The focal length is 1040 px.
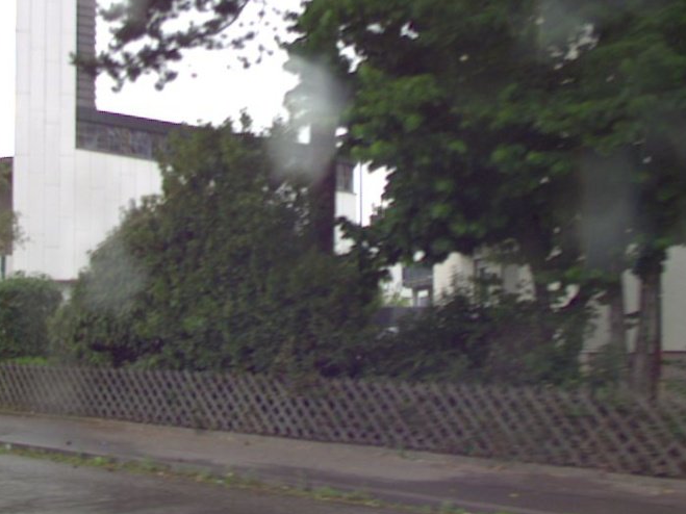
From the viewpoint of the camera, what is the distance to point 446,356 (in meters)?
12.9

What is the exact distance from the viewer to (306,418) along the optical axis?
12960mm

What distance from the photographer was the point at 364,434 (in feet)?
40.8

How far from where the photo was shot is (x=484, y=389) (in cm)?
1152

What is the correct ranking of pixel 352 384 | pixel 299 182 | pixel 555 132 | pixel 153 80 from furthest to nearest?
pixel 153 80 → pixel 299 182 → pixel 352 384 → pixel 555 132

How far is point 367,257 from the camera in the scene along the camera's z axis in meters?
14.4

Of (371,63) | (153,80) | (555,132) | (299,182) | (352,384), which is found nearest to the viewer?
(371,63)

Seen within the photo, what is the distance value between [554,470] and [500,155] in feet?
10.6

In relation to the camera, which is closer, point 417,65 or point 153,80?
point 417,65

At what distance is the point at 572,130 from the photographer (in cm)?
1055

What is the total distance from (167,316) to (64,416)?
2.78 metres

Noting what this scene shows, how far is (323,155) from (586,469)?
6.15 m

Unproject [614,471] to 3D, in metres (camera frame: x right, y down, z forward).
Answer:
(2.64, 2.07, 10.60)

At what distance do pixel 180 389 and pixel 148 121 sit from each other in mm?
29855

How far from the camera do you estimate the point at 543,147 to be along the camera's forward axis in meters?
11.5

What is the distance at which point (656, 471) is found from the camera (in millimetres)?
10375

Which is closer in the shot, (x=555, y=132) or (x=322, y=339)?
(x=555, y=132)

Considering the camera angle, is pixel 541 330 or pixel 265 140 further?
pixel 265 140

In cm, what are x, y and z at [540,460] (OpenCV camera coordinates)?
(203, 206, 1111)

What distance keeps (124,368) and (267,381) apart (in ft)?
9.31

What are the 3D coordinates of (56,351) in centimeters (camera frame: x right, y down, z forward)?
(-565, 181, 1991)

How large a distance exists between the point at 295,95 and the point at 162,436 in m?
4.77

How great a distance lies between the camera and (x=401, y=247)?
14.5m
